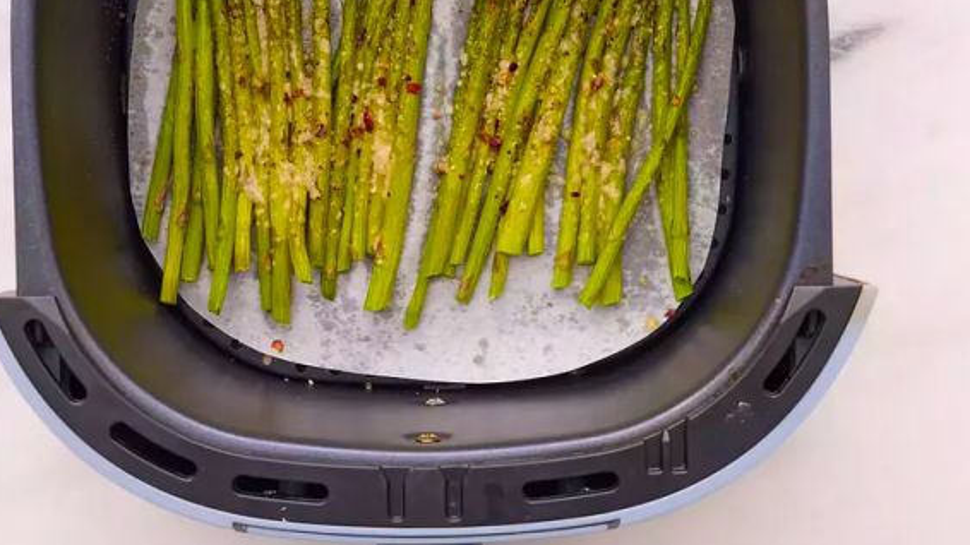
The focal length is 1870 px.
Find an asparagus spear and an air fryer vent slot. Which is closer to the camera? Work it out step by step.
Asparagus spear: pixel (244, 86), depth ~ 60.5 cm
Air fryer vent slot: pixel (569, 487), depth ~ 54.6 cm
Depths: 54.6 < 60.5
Answer: air fryer vent slot
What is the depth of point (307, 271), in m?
0.603
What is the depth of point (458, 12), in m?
0.616
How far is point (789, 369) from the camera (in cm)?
54.4
